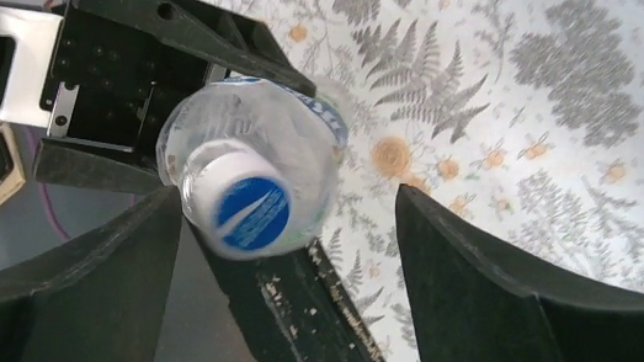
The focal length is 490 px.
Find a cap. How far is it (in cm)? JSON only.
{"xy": [239, 198], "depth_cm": 15.1}
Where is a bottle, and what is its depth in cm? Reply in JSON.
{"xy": [250, 149], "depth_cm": 16.5}
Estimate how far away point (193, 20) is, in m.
0.231
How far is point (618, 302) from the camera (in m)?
0.063
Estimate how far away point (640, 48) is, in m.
0.394
